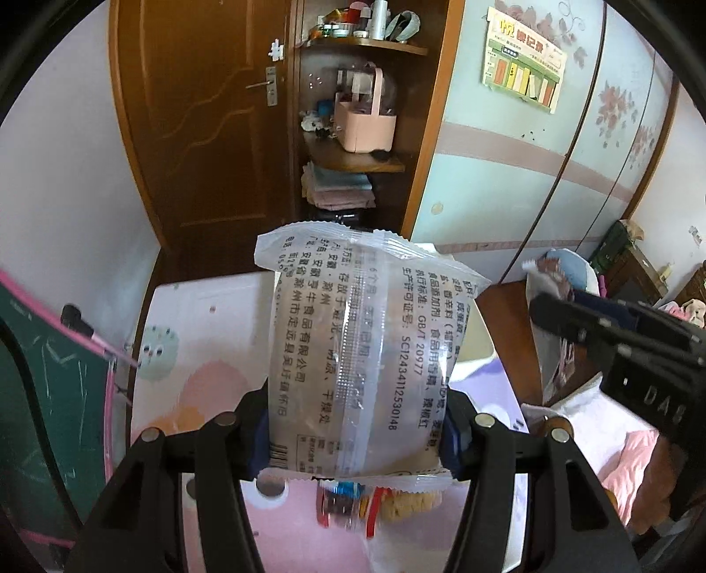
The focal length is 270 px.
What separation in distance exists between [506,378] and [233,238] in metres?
1.503

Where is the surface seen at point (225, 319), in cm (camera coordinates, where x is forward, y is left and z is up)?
(45.0, 22.6, -3.8)

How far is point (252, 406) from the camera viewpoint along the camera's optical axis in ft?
0.267

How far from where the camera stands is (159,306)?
449 millimetres

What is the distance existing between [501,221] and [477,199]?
0.735 ft

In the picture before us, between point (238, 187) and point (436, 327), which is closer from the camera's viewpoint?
point (436, 327)

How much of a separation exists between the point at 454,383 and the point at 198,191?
1.419 m

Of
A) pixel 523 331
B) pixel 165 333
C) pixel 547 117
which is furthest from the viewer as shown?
pixel 523 331

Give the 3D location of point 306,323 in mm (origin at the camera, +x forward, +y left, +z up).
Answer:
(83, 14, -8)

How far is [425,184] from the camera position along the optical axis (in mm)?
814

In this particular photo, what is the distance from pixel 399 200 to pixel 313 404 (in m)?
0.924

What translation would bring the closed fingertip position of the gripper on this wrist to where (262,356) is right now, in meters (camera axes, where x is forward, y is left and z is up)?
(0.285, 0.143, -0.059)

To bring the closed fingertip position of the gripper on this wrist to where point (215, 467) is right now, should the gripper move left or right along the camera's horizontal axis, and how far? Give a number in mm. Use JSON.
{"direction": "left", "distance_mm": 34}

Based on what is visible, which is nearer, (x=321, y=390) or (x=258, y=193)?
(x=321, y=390)

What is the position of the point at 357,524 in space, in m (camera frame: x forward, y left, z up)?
(0.267, -0.008, -0.299)

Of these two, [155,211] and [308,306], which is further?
[155,211]

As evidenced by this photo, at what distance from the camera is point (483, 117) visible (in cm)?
64.7

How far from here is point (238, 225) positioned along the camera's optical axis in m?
1.398

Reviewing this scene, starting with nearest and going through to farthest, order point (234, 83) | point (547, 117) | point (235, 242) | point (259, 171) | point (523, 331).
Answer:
point (547, 117)
point (234, 83)
point (259, 171)
point (523, 331)
point (235, 242)

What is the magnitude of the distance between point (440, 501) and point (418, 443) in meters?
0.330

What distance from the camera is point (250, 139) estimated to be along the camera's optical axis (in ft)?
3.412

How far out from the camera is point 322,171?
1140 mm

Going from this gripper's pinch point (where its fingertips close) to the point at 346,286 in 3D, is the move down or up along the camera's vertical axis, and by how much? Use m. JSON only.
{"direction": "up", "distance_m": 0.039}

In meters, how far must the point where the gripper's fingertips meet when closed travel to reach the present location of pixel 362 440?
0.052

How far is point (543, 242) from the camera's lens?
1276 millimetres

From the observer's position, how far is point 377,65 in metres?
0.729

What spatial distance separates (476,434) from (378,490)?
0.875 feet
